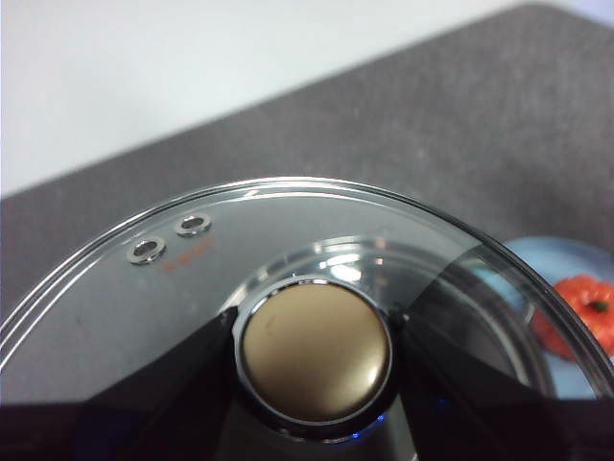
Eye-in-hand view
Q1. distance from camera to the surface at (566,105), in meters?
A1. 0.713 meters

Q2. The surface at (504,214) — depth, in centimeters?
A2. 56.4 centimeters

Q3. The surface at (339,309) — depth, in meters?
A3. 0.112 meters

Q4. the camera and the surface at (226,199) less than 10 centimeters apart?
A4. no

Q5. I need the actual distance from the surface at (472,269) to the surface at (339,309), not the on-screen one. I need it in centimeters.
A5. 8.6 centimeters

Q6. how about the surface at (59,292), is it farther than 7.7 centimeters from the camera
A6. yes

